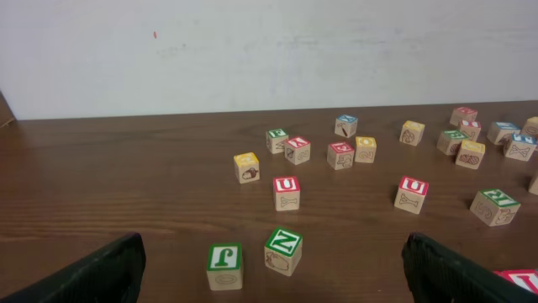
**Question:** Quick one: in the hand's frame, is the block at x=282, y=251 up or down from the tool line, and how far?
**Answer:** Down: 12.4 cm.

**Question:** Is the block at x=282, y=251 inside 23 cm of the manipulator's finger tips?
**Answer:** Yes.

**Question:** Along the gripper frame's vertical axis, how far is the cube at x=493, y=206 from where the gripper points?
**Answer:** Down: 11.7 cm.

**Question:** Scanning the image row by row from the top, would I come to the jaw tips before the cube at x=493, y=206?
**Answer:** No.

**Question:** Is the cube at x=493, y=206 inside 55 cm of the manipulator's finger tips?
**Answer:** Yes.

